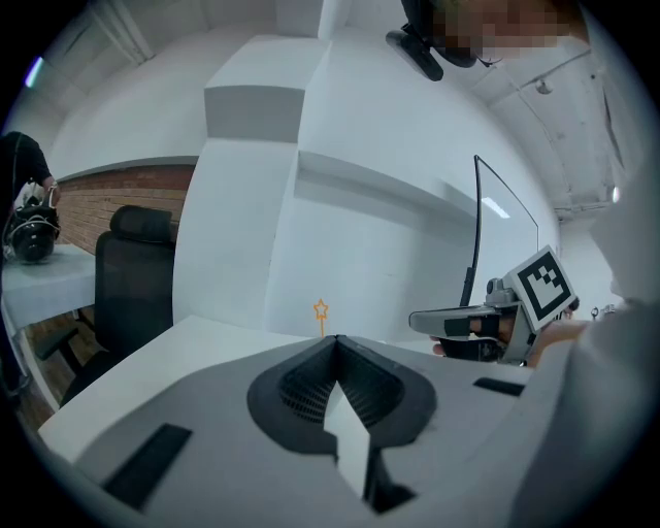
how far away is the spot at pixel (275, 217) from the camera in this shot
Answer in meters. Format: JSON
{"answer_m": 0.505}
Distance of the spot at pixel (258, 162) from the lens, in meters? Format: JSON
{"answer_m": 0.483}
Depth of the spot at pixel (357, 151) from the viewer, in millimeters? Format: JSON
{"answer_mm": 570}
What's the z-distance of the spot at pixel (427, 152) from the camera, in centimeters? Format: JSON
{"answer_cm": 63.6}
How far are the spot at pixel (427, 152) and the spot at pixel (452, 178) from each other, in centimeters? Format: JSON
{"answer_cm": 20.4}
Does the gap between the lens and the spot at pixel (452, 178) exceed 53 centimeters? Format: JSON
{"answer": true}
